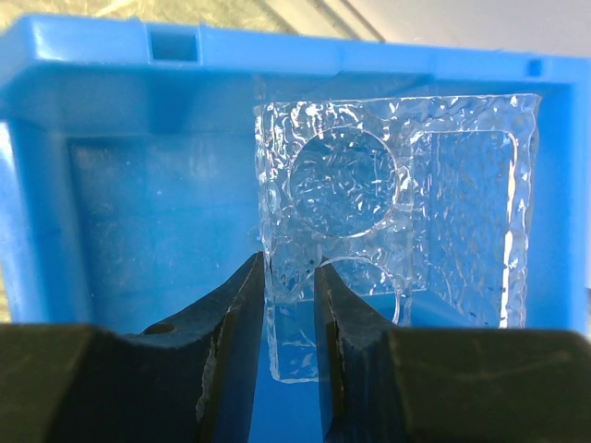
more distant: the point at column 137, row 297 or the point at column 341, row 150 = the point at column 137, row 297
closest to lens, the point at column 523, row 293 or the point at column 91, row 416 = the point at column 91, row 416
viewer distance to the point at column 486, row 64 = 5 inches
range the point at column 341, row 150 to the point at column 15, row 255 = 5 inches
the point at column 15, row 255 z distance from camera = 5 inches
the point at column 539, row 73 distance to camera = 6 inches
